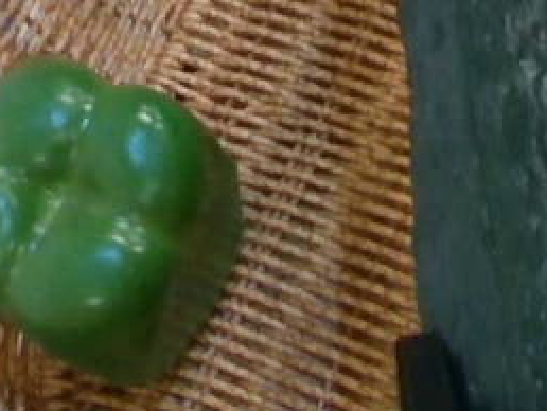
### Tell me how far into the scene pixel column 316, row 299 sits, measured from the camera. Use millimetres.
332

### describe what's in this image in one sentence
A shiny green bell pepper sits on a brown woven wicker surface, with a dark grey-green shape along the right edge.

### Give me the range from the camera to pixel column 297, row 359. Use millimetres.
327

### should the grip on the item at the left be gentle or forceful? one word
Gentle

### how far is it the green pepper seen at column 79, row 219 to pixel column 160, row 73
Use millimetres.
106

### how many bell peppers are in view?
just one

### distance from camera to the green pepper seen at column 79, row 219 (millimetres)?
270

